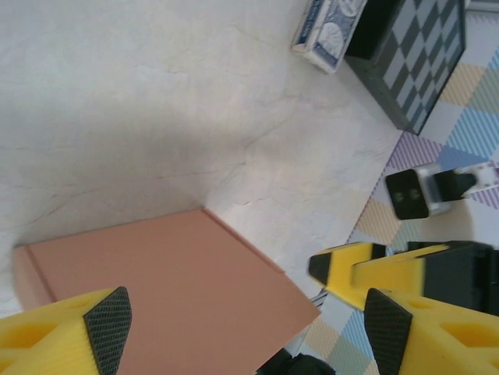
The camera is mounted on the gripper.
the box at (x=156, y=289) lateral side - Left
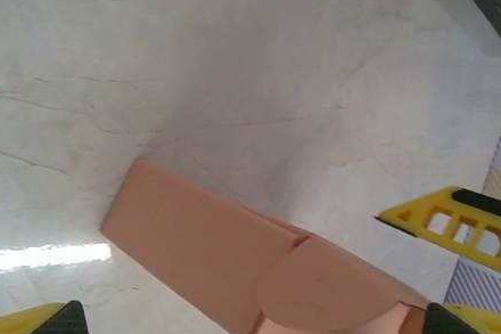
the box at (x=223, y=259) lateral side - Left
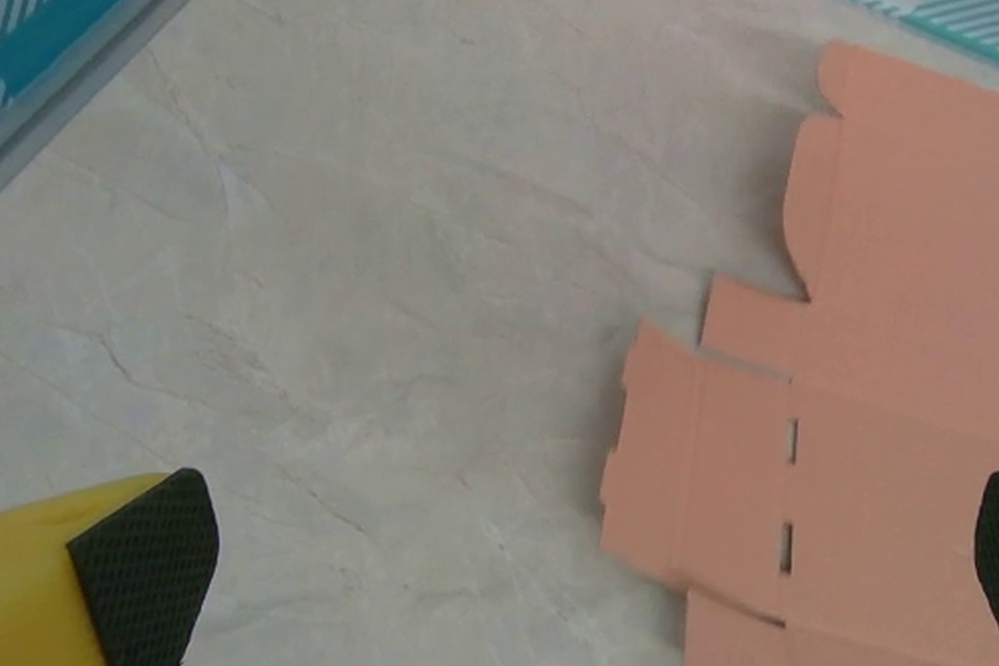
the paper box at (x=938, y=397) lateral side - Right
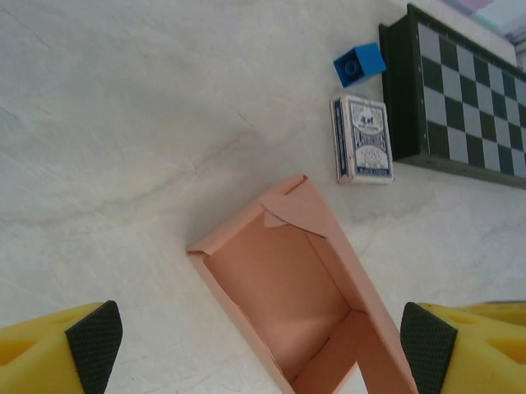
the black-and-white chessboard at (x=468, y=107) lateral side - Right
